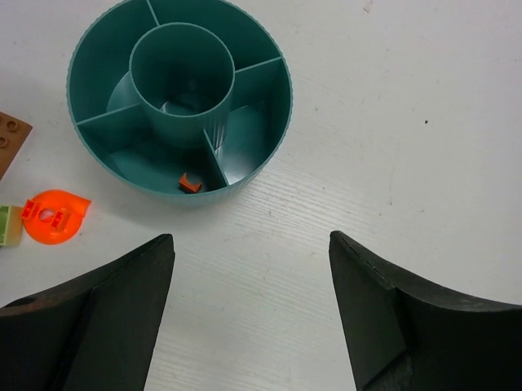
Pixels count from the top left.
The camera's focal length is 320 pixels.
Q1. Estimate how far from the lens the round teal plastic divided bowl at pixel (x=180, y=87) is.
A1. around 272 millimeters

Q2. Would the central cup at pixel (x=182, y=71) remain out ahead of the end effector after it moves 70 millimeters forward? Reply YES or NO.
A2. YES

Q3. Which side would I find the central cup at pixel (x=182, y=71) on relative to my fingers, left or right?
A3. left

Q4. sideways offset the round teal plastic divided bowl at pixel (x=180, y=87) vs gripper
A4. left 63 millimeters

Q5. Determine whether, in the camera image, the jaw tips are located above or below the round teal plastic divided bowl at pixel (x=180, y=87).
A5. below

